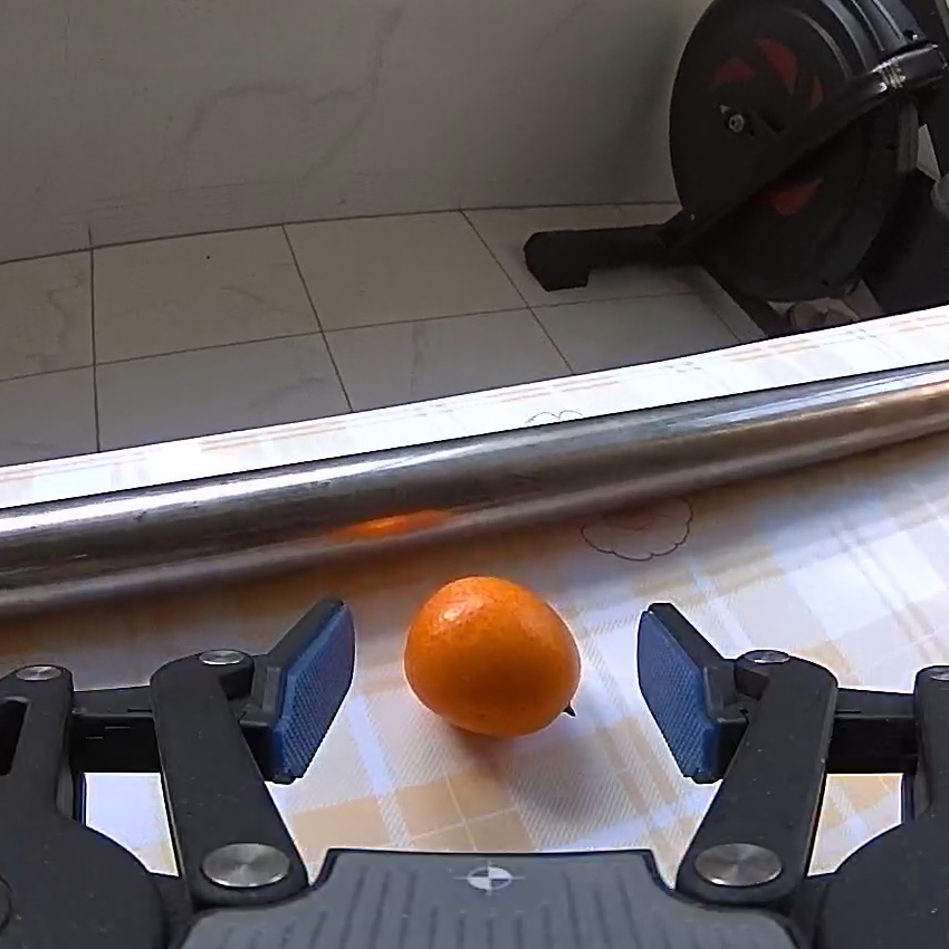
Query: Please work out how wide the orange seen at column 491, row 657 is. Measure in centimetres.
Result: 4.0
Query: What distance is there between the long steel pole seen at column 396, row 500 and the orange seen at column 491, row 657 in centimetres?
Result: 5.6
